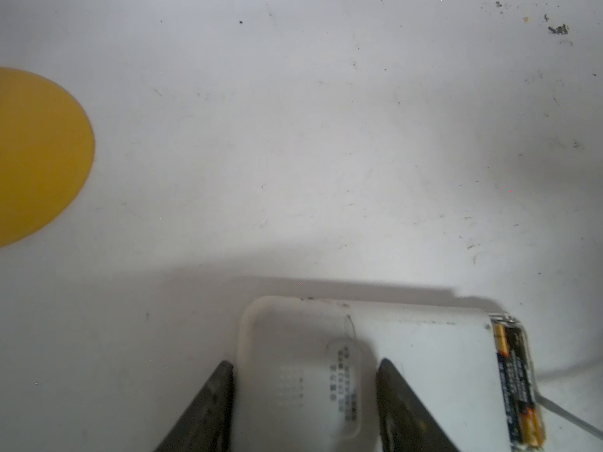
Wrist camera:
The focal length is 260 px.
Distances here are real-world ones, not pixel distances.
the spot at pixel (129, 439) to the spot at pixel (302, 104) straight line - 15 cm
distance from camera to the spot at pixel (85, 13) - 13 cm
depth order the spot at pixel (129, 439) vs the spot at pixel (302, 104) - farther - The spot at pixel (302, 104)
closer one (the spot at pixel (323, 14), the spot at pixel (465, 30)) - The spot at pixel (323, 14)
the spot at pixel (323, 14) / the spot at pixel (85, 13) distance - 13 cm
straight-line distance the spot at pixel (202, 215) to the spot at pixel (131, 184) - 3 cm
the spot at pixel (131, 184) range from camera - 11 cm
